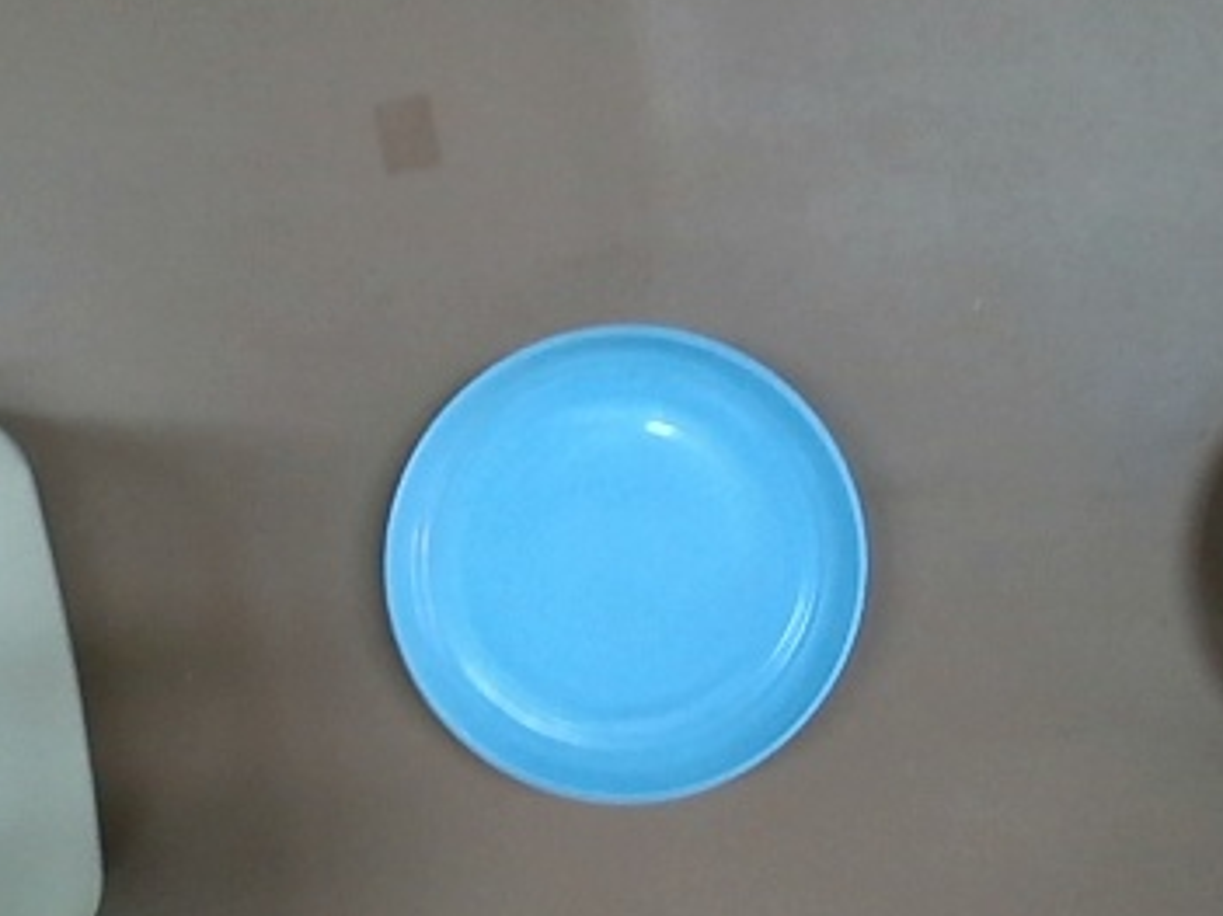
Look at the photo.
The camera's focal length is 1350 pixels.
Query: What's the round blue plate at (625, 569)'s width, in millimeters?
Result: 199 mm
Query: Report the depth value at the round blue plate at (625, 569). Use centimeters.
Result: 57.5 cm
